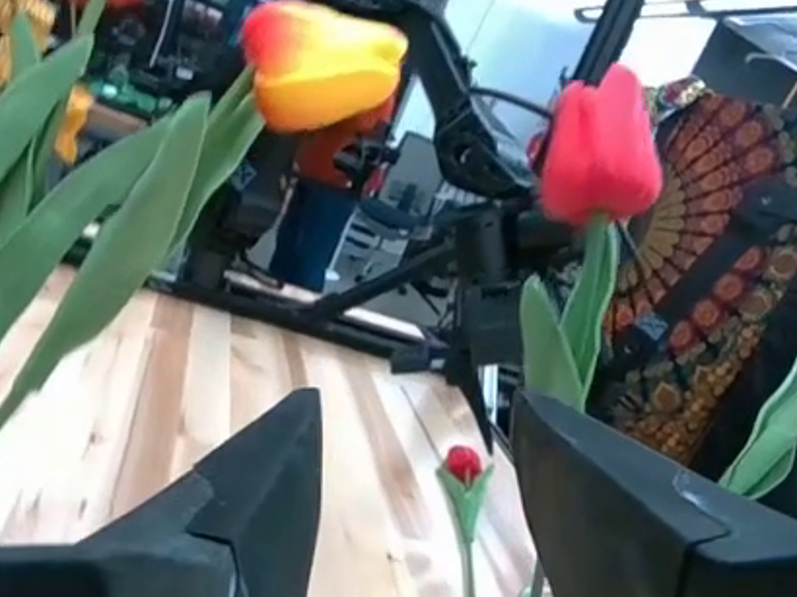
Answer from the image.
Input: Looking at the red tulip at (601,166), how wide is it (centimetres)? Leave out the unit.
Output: 2.9
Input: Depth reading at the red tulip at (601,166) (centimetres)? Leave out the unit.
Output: 17.1
